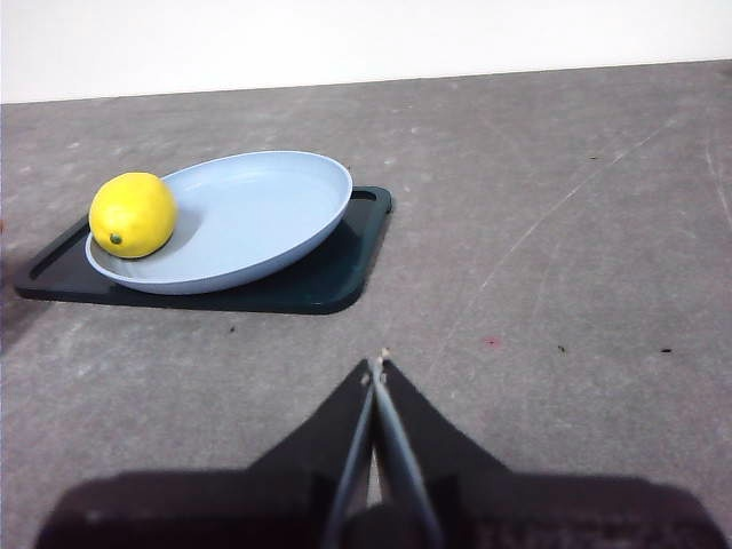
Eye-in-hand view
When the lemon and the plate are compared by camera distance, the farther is the plate.
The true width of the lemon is 6.2 cm.
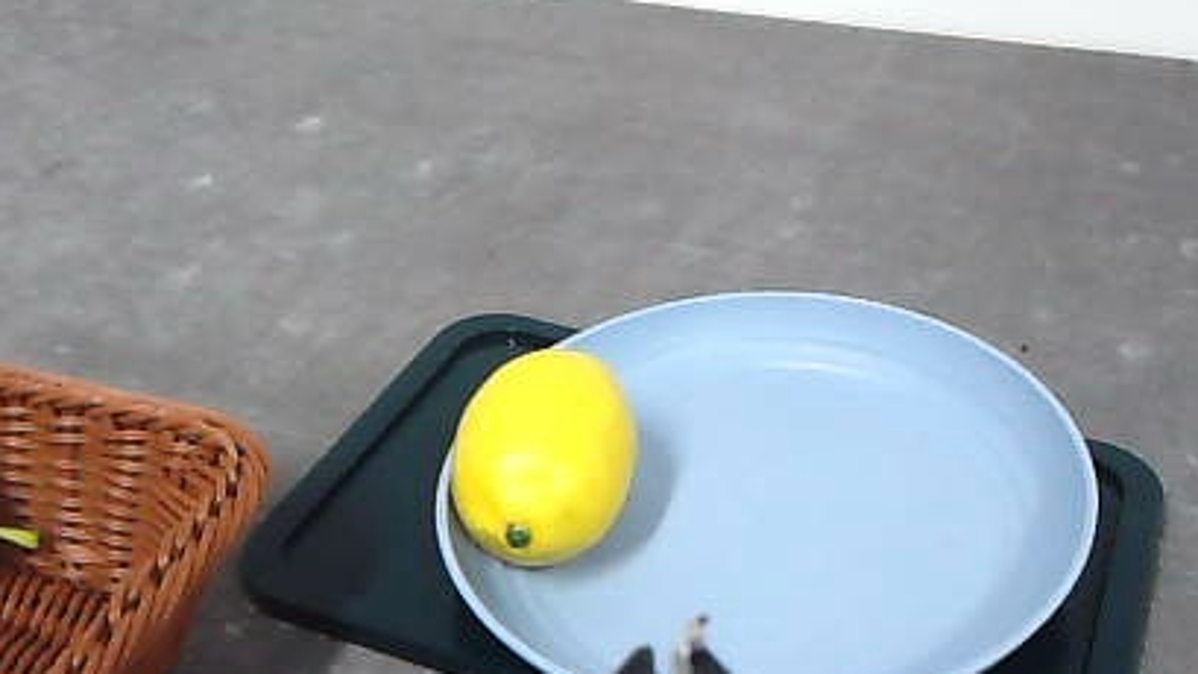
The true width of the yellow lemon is 5.5 cm.
